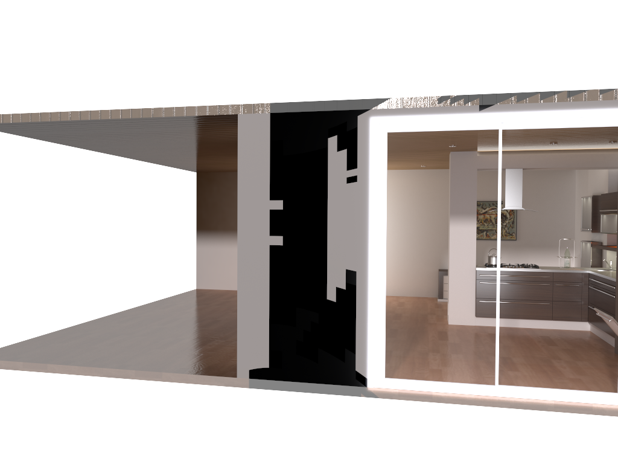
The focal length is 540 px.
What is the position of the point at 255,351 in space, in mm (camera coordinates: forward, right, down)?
(5465, -545, 1217)

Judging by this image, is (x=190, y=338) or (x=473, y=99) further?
(x=190, y=338)

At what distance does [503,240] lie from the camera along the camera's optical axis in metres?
11.0

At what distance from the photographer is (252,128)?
17.8 feet

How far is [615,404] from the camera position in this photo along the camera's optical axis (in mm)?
4762

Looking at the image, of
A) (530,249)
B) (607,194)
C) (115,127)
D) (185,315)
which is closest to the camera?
(115,127)

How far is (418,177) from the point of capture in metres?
11.3

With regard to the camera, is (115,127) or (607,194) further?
(607,194)

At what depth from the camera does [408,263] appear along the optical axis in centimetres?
1141

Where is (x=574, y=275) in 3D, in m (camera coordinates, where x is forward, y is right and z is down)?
(7.93, 3.94, 0.64)

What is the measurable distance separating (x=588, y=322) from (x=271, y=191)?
551cm

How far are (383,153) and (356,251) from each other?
98 centimetres

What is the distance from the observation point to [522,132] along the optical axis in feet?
21.3

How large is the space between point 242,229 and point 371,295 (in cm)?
145

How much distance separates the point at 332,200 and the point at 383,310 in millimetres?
1180

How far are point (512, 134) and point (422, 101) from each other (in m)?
2.13

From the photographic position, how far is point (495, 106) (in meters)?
4.92

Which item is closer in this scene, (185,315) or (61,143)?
(61,143)

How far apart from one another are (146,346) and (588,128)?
5.96m

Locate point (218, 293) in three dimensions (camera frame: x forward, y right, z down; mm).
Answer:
(11650, -1964, 1347)

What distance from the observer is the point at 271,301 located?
5.42 metres

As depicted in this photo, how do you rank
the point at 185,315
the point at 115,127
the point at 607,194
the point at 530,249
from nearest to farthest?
1. the point at 115,127
2. the point at 607,194
3. the point at 185,315
4. the point at 530,249

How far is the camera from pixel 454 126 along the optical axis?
5030 millimetres
